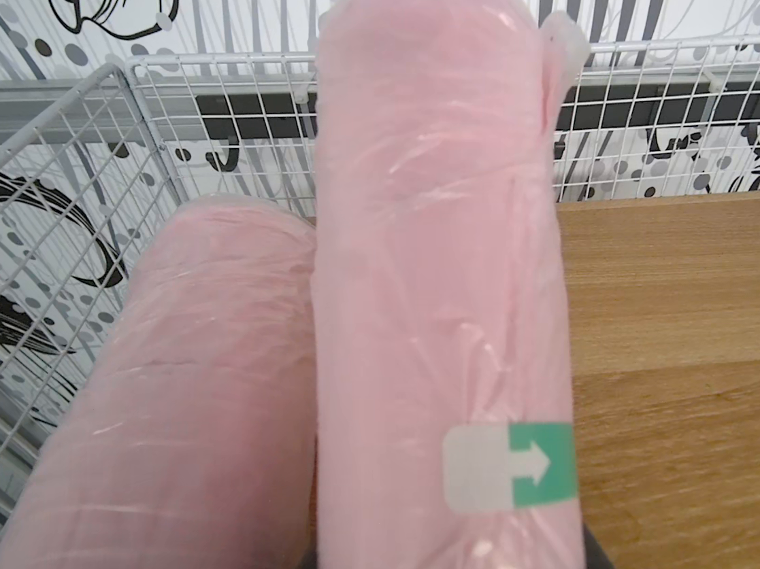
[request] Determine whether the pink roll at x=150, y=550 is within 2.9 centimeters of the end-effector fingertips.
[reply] nope
